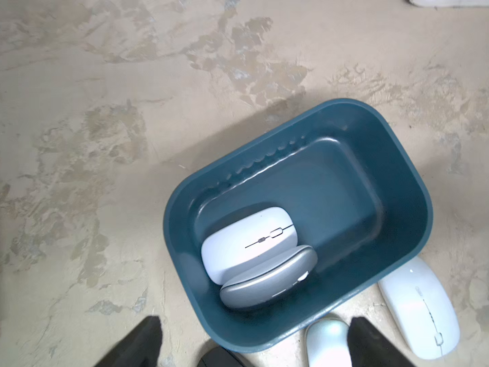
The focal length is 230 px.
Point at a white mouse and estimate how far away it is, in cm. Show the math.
Pixel: (418, 302)
Endpoints: (397, 323), (447, 296)
Apparent span = √((447 - 397)² + (323 - 296)²) = 57 px
Real span ≈ 5.9 cm
Depth = focal length · real span / apparent span = 230 · 5.9 / 57 = 23.8 cm
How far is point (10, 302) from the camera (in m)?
0.259
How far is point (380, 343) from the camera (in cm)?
7.5
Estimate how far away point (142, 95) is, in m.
0.294
